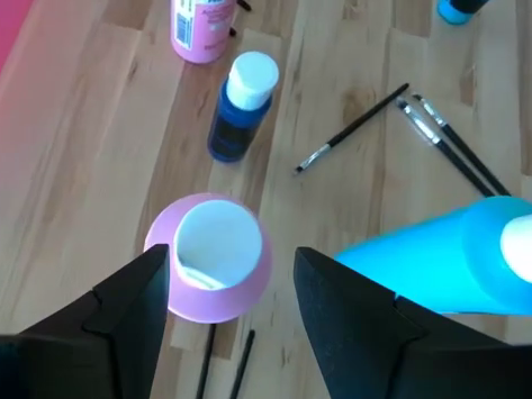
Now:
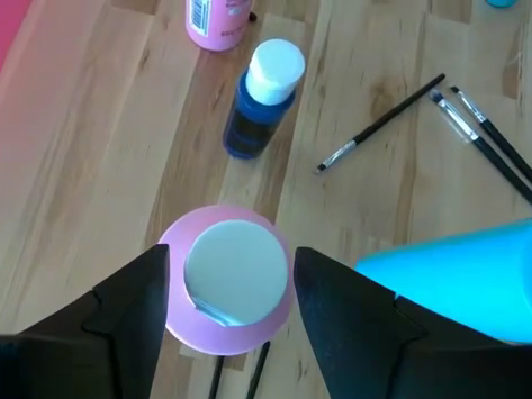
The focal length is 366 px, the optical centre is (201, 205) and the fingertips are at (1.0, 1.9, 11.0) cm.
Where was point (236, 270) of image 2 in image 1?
[221, 243]
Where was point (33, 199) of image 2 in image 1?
[29, 201]
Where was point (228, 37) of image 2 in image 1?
[211, 51]
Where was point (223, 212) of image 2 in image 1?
[206, 197]
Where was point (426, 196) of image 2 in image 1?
[396, 194]
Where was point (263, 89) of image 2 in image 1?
[242, 96]
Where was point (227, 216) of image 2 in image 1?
[210, 198]
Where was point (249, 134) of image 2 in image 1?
[231, 138]
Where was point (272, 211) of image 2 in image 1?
[255, 210]
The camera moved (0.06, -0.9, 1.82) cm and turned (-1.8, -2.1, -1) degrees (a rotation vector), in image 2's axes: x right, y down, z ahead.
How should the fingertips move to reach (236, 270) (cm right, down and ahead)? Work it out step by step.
Same point in image 1: (221, 243)
Lens distortion: small
Without the rotation = (221, 243) rotated by (1.8, 2.1, 1) degrees = (234, 232)
Disparity in y = 232 − 270 = -38 px
Pixels from centre = 232 − 205 = 27 px
Depth = (focal length × move down − pixels from centre × move ahead) / disparity = (366 × (-0.9) − 27 × 1.82) / (-38) = (-329.4 − 49.14) / (-38) = -378.54 / (-38) = 10.0 cm
Right of the camera = (x − centre x) × depth / focal length = (236 − 201) × 10.0 / 366 = 1.0 cm
Down from the camera = (y − centre y) × depth / focal length = (270 − 205) × 10.0 / 366 = 1.8 cm
Offset = (right, down, depth) − fingertips = (1.0, 1.8, 10.0) − (1.0, 1.9, 11.0) = (0.0, -0.1, -1.0) cm
Between the fingers? yes
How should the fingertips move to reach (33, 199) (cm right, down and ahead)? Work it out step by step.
Same point in image 1: (29, 201)
Lens distortion: small, but the parallax is too slight for a reliable depth
Estimated depth ≈ 25.9 cm
Right of the camera = (x − centre x) × depth / focal length = (33 − 201) × 25.9 / 366 = -11.9 cm
Down from the camera = (y − centre y) × depth / focal length = (199 − 205) × 25.9 / 366 = -0.4 cm
Offset = (right, down, depth) − fingertips = (-11.9, -0.4, 25.9) − (1.0, 1.9, 11.0) = (-12.9, -2.3, 14.9) cm
Between the fingers? no
